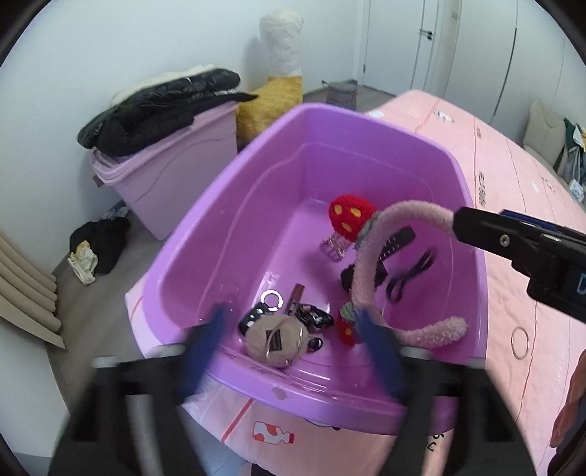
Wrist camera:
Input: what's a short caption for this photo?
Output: hair accessories in a purple tub
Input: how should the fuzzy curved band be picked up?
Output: gently, by one arm of the curve
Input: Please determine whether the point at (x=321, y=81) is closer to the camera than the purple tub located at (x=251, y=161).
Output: no
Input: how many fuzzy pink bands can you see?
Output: there's just one fuzzy pink band.
